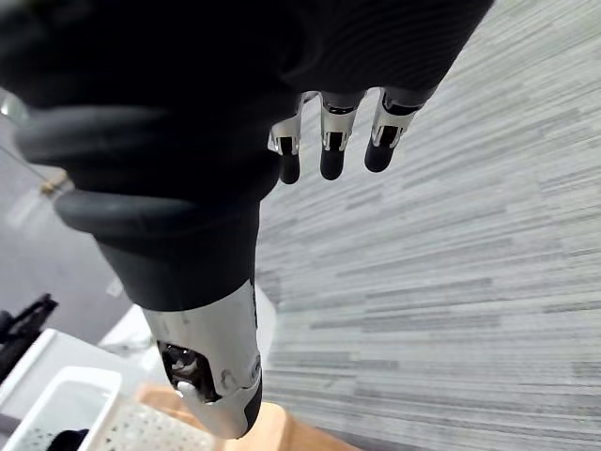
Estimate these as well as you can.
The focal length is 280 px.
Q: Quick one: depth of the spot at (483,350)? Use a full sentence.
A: From where the picture was taken, the spot at (483,350) is about 59 cm away.
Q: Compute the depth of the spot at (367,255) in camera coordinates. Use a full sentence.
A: The z-distance from the camera to the spot at (367,255) is 96 cm.
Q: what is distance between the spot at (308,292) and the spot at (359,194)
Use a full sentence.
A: The spot at (308,292) and the spot at (359,194) sit about 49 cm from each other.
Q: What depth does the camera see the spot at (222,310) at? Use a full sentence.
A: Along the camera's viewing axis, the spot at (222,310) is 8 cm out.
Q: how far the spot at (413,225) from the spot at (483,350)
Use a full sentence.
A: The segment joining the spot at (413,225) and the spot at (483,350) has a length of 43 cm.
